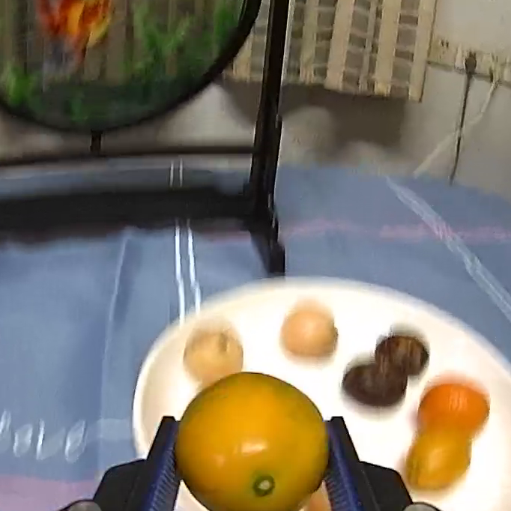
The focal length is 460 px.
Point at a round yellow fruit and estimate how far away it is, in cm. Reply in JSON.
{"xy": [252, 448], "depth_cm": 9.3}
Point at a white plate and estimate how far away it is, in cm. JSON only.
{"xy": [494, 502], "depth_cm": 22.3}
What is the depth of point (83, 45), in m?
0.349
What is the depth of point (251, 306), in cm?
34.9
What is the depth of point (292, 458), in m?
0.094
